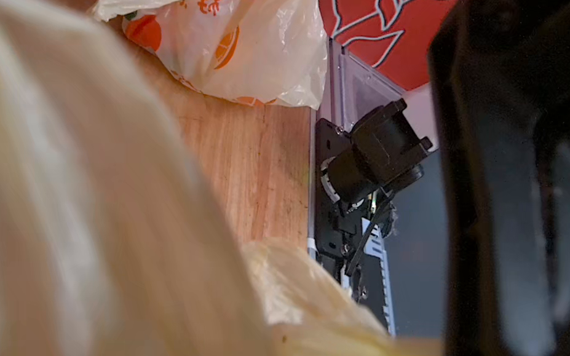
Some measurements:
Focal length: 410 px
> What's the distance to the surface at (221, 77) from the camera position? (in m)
0.429
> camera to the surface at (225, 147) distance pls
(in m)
0.468
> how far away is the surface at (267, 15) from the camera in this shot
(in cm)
39.1
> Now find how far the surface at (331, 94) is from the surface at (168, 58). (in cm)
28.9
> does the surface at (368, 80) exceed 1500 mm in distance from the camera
No
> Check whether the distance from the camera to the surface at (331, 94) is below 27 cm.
No
